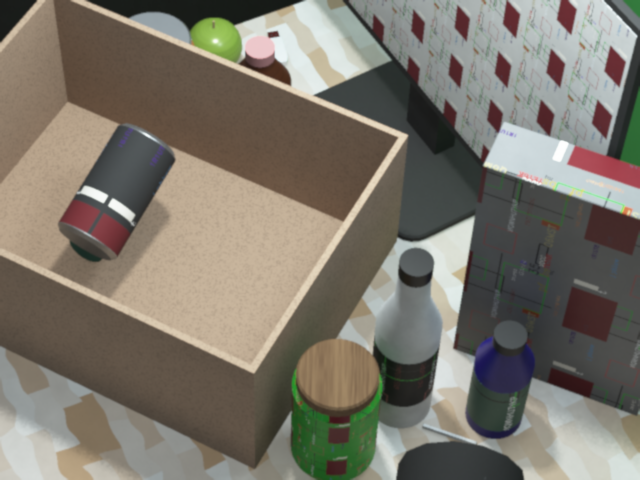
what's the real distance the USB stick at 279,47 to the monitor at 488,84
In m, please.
0.36
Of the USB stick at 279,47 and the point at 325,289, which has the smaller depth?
point at 325,289
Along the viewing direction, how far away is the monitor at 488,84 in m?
1.61
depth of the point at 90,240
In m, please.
1.63
